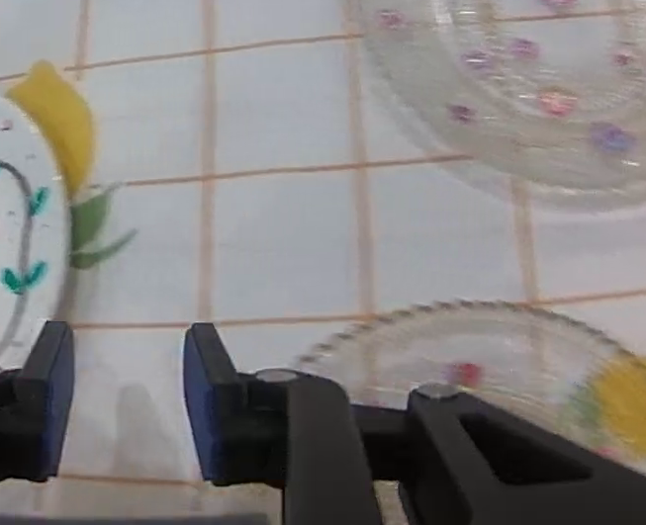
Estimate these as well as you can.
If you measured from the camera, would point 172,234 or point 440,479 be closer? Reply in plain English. The nearer one is point 440,479.
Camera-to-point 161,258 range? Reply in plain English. The camera is 235 millimetres from point 161,258.
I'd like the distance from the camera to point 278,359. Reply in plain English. 222 millimetres, roughly.
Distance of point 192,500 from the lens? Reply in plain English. Somewhere near 212 millimetres.
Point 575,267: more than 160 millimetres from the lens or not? Yes.
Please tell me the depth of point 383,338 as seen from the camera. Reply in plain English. Maybe 221 millimetres.
